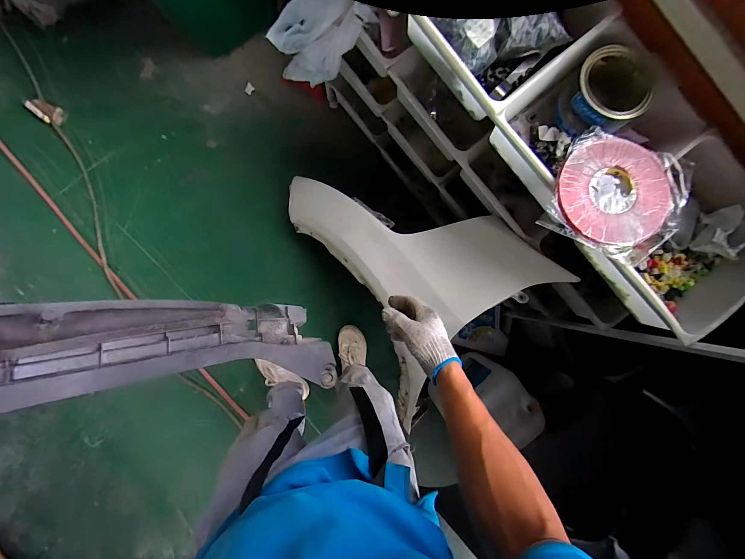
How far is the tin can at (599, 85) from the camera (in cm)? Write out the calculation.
Opposite edges: (558, 96), (653, 96)
True size ≈ 17.1 cm
Size in the image = 653 - 558 = 95 px
Focal length ≈ 330 px
Distance from the camera = focal length × true size / size in the image = 330 × 17.1 / 95 = 59.4 cm
